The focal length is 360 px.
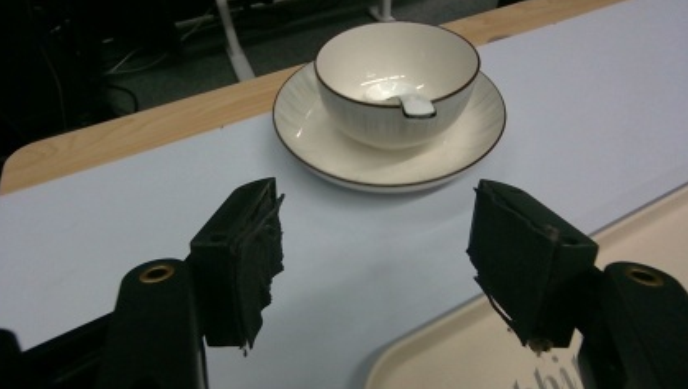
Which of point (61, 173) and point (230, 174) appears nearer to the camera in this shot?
point (230, 174)

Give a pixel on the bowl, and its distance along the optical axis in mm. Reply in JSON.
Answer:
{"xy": [398, 81], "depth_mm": 296}

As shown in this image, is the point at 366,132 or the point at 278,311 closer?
the point at 278,311

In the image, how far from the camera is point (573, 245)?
0.07 m

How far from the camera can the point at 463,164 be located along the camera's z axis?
252 millimetres

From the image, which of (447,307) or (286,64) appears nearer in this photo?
(447,307)

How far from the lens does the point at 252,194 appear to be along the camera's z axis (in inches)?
3.54

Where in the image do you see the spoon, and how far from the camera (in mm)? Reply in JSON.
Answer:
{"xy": [414, 104], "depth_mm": 200}

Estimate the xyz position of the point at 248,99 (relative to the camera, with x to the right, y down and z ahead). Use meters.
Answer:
(-0.103, -0.103, 0.386)

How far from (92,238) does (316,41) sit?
5.536ft

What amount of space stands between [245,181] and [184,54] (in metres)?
1.77

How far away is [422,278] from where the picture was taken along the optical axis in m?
0.22

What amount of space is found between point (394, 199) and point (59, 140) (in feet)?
1.13

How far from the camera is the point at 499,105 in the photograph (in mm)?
274

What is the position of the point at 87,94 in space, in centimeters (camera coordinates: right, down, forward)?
(-94.9, -37.2, 130.8)

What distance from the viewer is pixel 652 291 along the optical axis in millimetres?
62

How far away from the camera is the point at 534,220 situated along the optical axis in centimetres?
7.9

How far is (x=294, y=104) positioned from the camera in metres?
0.31

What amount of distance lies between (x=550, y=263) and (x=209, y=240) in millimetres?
69
